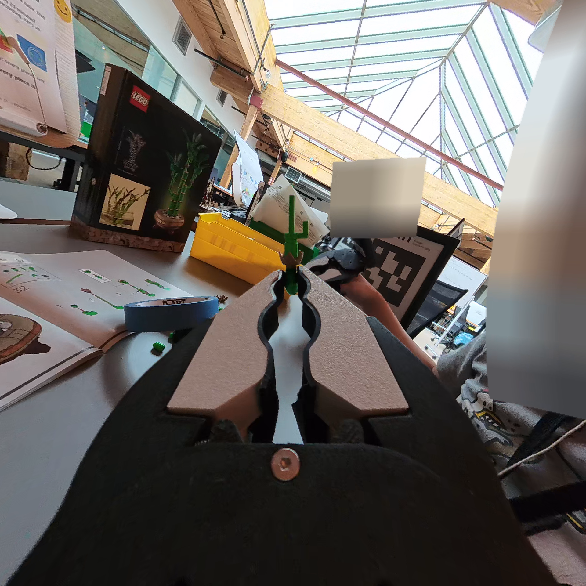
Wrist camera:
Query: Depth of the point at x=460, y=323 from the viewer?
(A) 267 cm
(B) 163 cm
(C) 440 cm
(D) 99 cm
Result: (C) 440 cm
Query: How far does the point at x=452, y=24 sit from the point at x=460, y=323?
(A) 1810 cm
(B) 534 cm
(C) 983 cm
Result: (B) 534 cm
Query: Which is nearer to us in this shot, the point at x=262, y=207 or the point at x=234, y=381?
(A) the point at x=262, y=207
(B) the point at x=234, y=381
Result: (B) the point at x=234, y=381
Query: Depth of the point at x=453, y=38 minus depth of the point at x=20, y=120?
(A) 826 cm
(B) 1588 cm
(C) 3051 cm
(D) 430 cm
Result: (D) 430 cm
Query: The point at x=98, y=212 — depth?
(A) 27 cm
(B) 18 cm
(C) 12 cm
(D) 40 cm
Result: (D) 40 cm
